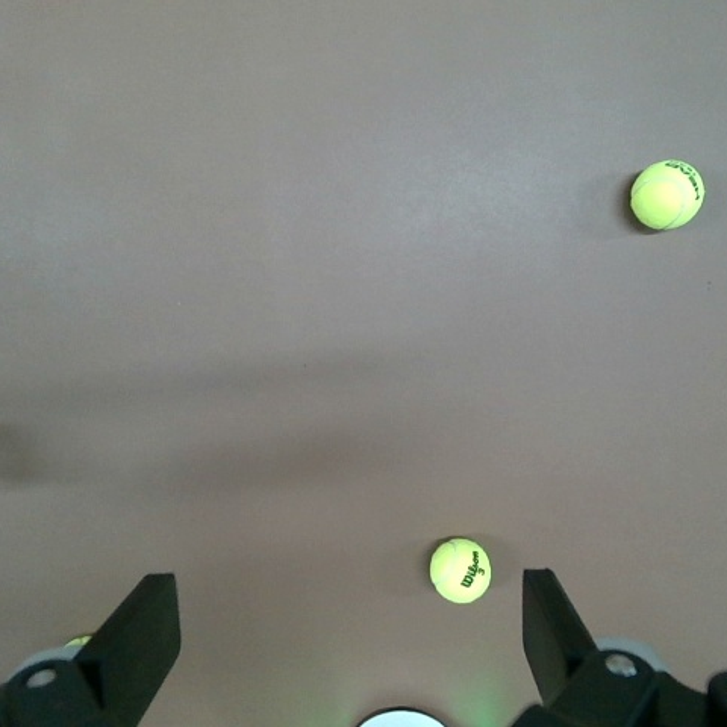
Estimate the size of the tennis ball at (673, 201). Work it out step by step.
True size ≈ 6.7 cm
Endpoints: (643, 171), (691, 219)
Size in pixels = √((691 - 643)² + (219 - 171)²) = 68 px
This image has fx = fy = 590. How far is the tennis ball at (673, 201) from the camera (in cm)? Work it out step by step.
Depth = focal length · true size / size in pixels = 590 · 6.7 / 68 = 58.1 cm
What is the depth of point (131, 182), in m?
0.63
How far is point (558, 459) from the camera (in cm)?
67.4
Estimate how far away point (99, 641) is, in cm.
11.4
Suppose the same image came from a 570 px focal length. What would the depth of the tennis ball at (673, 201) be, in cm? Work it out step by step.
Depth = focal length · true size / size in pixels = 570 · 6.7 / 68 = 56.2 cm
